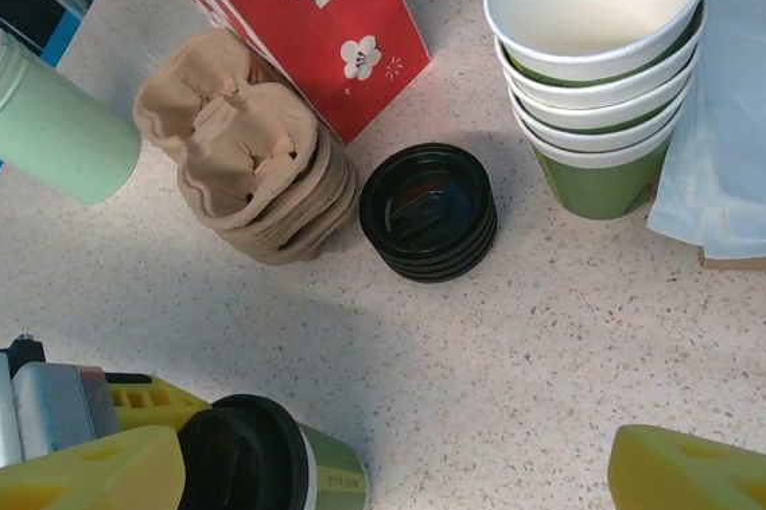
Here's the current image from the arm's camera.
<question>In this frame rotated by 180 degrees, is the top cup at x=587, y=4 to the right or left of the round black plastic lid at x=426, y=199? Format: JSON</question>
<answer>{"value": "left"}</answer>
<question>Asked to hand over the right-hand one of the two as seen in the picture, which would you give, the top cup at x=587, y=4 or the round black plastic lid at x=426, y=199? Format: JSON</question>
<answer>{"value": "the top cup"}</answer>
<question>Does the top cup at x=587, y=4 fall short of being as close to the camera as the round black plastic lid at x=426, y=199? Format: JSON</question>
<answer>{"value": "no"}</answer>
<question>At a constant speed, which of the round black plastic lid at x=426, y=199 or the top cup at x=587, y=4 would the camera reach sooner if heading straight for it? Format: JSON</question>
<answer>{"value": "the top cup"}</answer>
